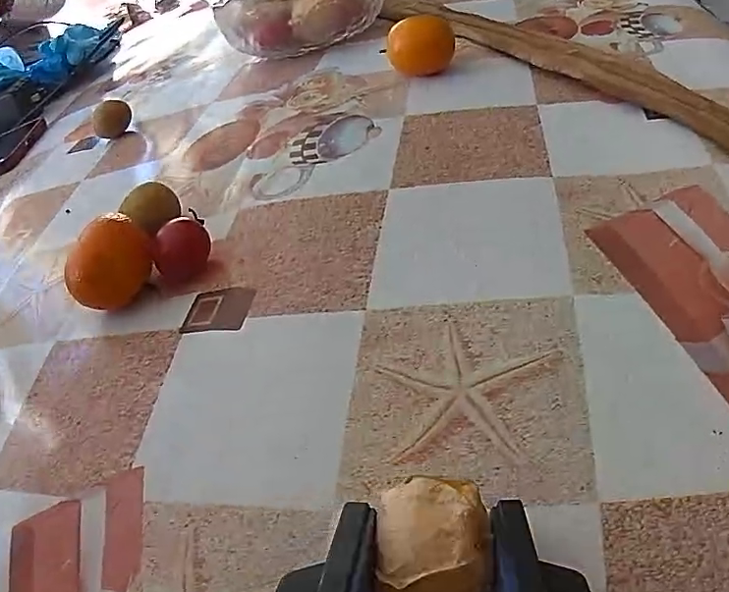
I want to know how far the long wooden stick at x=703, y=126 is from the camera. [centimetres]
21
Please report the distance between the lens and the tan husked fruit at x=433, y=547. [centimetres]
10
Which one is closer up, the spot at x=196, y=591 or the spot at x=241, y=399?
spot at x=196, y=591
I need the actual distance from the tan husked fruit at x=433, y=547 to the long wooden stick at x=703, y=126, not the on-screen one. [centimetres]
20
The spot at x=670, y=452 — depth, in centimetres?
12
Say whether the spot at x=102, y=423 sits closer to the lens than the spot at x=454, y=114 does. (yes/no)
Yes
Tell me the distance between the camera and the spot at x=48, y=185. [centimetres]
34
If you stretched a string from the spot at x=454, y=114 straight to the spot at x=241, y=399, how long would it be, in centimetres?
17
